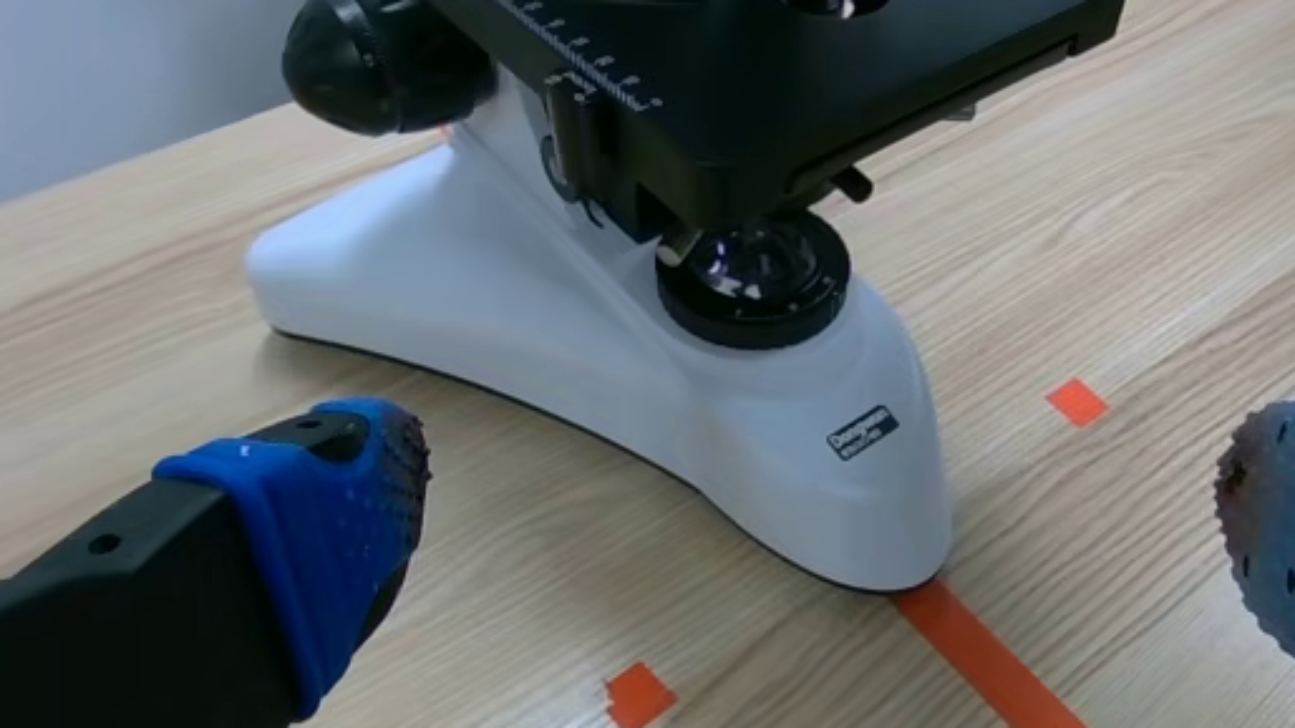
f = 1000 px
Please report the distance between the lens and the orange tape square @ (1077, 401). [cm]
40.6 cm.
